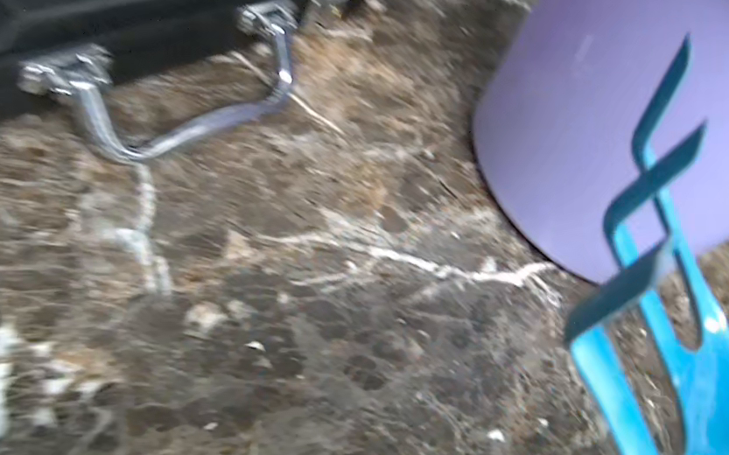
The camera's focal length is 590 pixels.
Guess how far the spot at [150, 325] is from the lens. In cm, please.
22.4 cm
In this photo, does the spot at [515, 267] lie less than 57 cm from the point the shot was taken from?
yes
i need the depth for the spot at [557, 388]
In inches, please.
11.3 in
